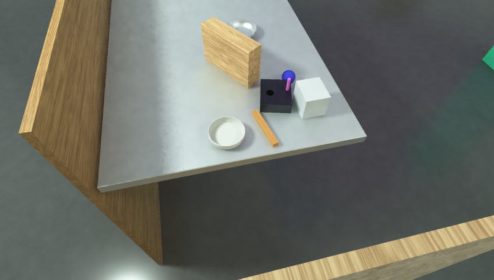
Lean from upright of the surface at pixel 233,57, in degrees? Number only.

0

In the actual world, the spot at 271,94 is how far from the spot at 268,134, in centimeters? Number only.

15

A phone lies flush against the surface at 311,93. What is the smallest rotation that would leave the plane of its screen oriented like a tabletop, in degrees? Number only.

0

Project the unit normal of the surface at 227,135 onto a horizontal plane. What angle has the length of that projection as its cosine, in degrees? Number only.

90

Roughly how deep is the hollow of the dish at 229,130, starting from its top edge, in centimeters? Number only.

2

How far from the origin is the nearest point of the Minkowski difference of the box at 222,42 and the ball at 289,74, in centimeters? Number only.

7

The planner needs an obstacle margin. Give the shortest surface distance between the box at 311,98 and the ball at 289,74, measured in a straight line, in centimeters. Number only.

5

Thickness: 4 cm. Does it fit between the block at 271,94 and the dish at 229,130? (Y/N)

Y

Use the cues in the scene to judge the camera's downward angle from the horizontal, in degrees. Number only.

55

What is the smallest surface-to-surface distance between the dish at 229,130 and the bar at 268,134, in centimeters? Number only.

5

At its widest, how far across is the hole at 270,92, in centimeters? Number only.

2

